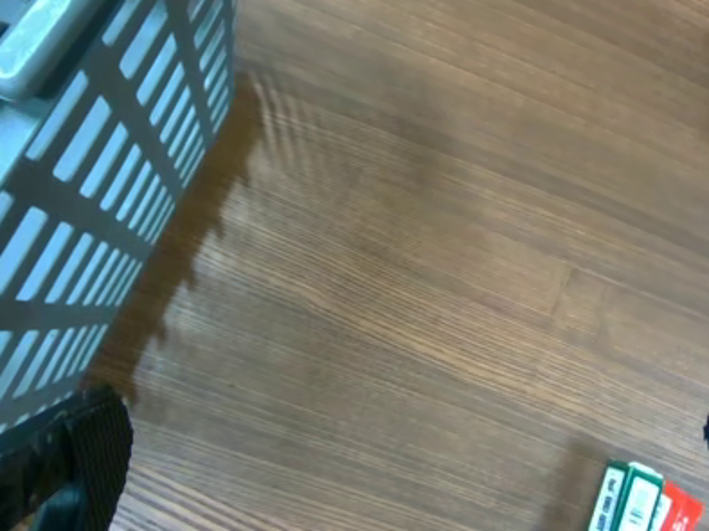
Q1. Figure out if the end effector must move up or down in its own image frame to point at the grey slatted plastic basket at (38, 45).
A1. up

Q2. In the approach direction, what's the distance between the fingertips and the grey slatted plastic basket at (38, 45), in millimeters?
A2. about 47 millimeters

